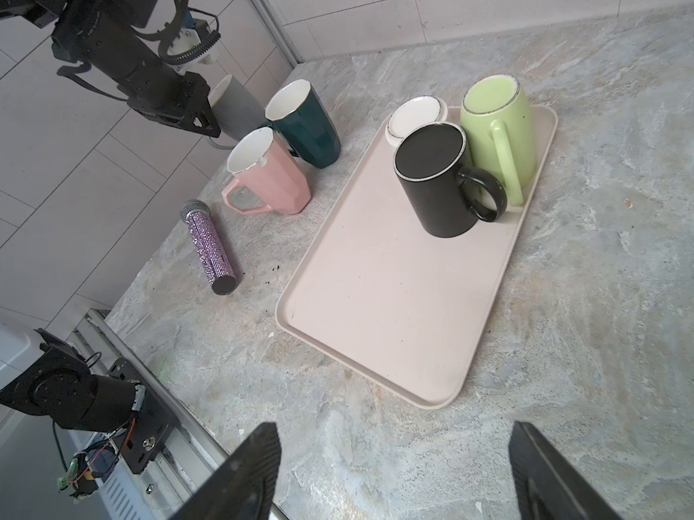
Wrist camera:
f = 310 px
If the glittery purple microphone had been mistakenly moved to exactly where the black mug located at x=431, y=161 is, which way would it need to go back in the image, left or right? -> left
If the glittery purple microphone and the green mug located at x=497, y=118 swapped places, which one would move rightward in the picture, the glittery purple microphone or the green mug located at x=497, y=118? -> the glittery purple microphone
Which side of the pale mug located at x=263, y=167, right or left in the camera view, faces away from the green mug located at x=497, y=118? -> left
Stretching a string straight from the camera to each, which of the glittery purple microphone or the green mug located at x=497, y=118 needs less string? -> the green mug
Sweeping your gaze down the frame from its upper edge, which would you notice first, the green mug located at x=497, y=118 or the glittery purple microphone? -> the green mug
